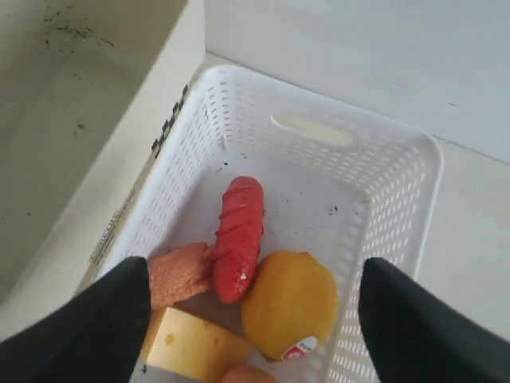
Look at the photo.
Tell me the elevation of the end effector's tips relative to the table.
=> I'd estimate 6.4 in.
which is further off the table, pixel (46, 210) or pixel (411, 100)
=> Pixel (411, 100) is higher.
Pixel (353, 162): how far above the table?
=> Its height is 1.5 in.
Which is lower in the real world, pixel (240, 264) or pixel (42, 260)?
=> It's pixel (240, 264).
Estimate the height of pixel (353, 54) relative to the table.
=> It's 2.2 in up.
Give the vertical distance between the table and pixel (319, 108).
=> Its height is 3.2 in.
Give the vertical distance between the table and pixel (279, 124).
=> It's 2.0 in up.
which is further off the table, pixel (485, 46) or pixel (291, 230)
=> It's pixel (485, 46).
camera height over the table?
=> The camera is at 11.3 in.
